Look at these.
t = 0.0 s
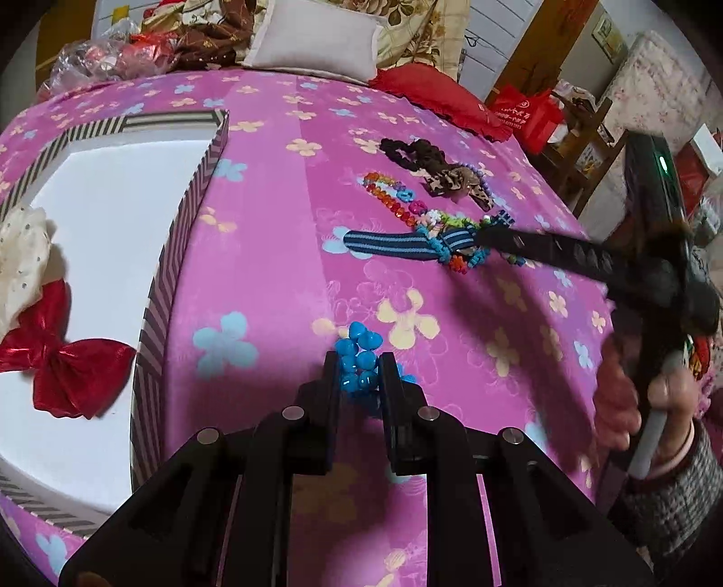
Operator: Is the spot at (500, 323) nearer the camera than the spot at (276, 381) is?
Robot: No.
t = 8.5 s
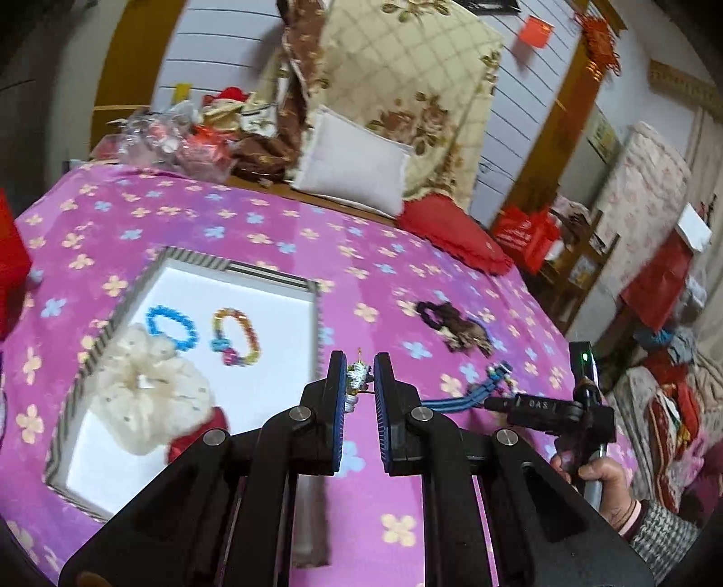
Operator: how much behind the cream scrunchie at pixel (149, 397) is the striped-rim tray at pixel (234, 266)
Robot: ~174 millimeters.
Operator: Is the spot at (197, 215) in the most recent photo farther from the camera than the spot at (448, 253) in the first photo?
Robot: Yes.
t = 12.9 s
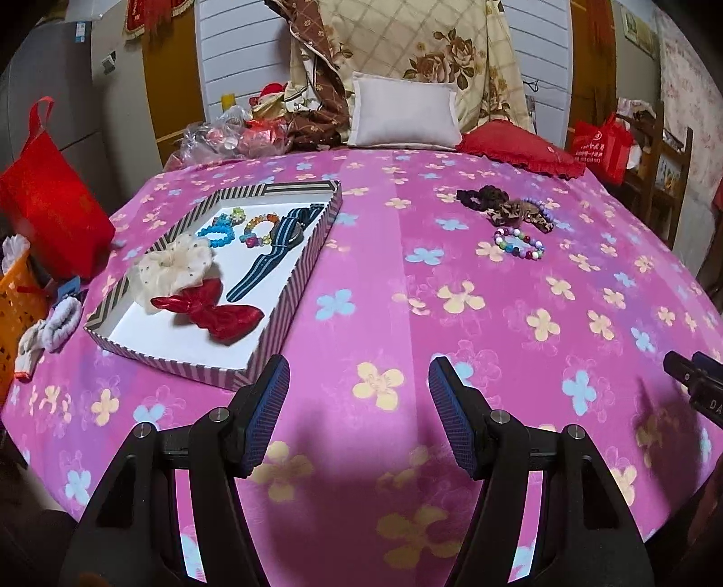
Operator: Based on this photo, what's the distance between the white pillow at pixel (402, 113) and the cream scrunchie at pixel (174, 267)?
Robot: ~920 millimeters.
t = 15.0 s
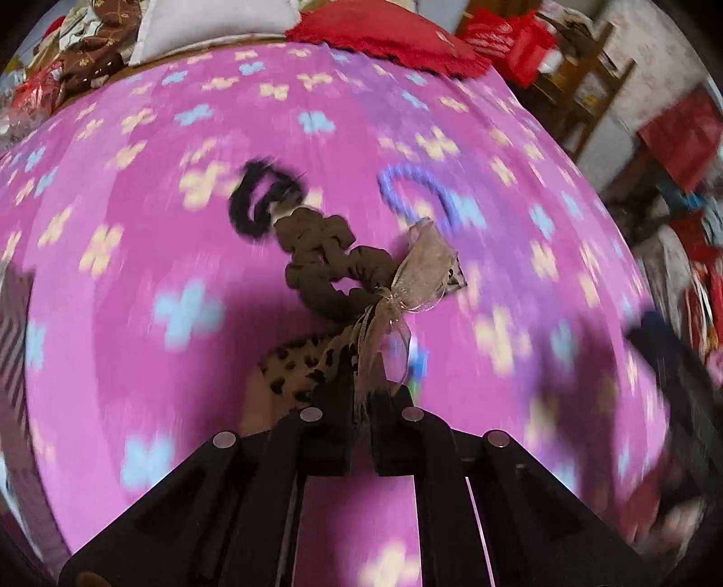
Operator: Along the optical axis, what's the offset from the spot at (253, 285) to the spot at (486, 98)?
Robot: ~215 millimeters.
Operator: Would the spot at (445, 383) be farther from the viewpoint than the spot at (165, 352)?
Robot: Yes.
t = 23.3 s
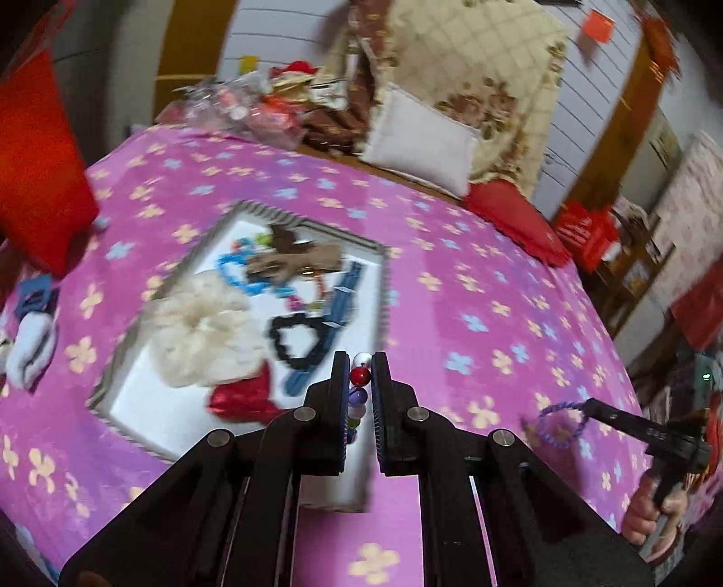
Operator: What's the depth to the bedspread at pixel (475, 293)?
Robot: ~454 millimeters.
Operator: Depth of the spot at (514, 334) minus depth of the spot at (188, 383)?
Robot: ~226 millimeters.
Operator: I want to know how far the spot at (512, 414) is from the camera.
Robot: ~297 millimeters.
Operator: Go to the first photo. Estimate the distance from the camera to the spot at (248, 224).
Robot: ~188 millimeters.
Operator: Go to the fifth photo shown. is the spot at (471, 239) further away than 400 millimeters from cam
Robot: Yes.
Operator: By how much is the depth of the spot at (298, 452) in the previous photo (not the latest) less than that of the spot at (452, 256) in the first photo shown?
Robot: 170 millimeters.
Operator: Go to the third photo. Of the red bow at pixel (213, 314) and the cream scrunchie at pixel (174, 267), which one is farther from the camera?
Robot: The cream scrunchie.
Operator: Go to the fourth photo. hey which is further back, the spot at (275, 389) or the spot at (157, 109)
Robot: The spot at (157, 109).
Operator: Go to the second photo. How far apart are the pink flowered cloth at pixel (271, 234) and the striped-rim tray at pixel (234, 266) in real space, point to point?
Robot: ~177 millimeters.
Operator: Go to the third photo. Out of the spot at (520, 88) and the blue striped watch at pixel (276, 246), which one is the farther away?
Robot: The spot at (520, 88).
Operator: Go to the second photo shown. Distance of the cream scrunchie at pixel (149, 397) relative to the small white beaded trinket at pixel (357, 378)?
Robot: ~184 millimeters.
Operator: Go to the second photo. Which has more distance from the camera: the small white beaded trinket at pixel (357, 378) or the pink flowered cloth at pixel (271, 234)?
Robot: The pink flowered cloth.
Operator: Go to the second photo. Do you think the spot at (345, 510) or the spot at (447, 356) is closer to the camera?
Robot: The spot at (345, 510).
